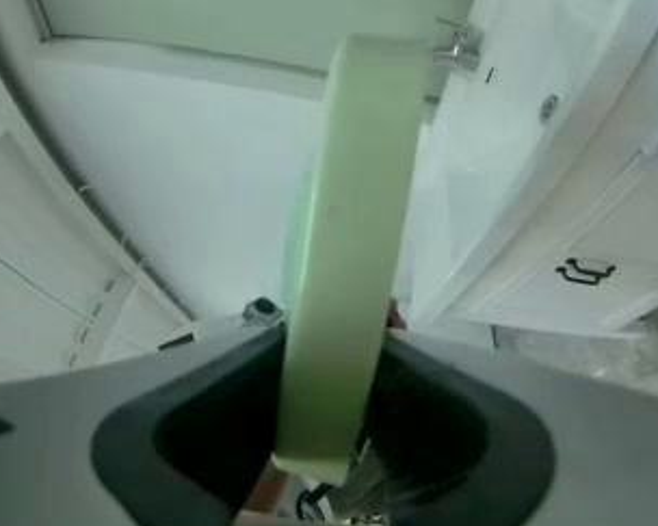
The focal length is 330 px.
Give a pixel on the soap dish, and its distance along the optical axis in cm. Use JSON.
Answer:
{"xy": [345, 237], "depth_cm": 8.6}

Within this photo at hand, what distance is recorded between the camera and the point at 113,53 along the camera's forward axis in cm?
94.4

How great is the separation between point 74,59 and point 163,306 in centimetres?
304.9

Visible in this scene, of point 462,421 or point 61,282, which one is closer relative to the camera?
point 462,421

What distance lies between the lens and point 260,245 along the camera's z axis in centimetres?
187.4

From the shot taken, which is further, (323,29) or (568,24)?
(323,29)

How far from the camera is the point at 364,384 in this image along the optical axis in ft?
0.326

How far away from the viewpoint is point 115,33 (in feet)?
3.085

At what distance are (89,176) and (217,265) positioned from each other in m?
1.070

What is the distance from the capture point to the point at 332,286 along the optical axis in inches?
3.54

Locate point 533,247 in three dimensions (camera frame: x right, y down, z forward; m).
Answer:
(0.357, -0.010, 0.529)

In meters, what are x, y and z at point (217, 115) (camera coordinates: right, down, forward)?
(-0.406, -0.512, 1.040)

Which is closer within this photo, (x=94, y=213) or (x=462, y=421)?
(x=462, y=421)

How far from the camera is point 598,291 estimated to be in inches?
25.31

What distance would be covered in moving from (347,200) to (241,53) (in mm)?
1156

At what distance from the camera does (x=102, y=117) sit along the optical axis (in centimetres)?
119.1

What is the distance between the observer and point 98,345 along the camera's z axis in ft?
8.458

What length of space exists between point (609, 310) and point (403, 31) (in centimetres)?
95.6

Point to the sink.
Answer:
(604, 7)
